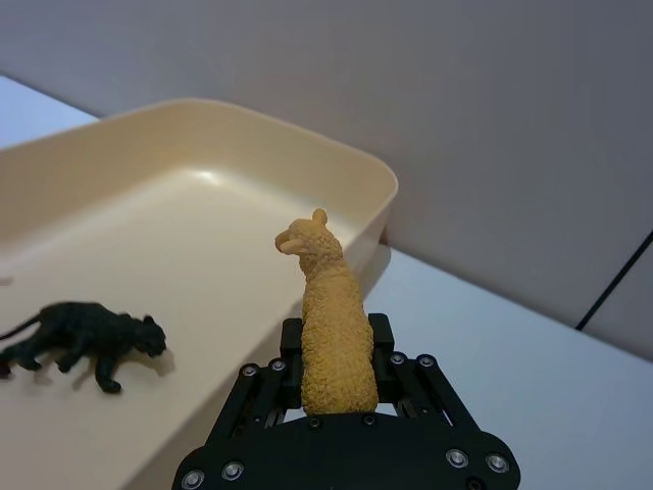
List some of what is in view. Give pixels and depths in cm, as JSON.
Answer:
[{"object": "alpaca", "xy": [332, 327], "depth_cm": 15.5}]

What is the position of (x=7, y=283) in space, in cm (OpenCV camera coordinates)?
(-23.9, 2.9, 29.6)

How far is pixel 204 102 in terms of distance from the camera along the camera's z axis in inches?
15.81

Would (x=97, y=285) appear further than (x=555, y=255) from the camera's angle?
No

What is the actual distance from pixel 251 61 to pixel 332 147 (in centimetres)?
11.3

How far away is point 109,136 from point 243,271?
0.554 feet

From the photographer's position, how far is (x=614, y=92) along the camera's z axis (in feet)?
0.854

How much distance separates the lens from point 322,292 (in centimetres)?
16.6

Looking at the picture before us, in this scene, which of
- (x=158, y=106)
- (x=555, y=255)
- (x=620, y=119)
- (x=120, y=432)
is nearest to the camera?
(x=120, y=432)

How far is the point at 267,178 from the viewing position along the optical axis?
0.417 meters

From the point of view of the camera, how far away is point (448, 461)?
0.329 ft

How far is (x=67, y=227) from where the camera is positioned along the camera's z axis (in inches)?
13.37

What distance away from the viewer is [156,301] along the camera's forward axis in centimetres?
30.4

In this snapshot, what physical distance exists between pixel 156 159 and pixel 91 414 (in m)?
0.251

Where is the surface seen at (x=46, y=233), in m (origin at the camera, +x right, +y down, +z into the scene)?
(-0.233, -0.010, 0.328)

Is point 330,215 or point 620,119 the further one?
point 330,215

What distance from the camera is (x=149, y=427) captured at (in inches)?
9.25

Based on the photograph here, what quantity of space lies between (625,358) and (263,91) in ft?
1.303
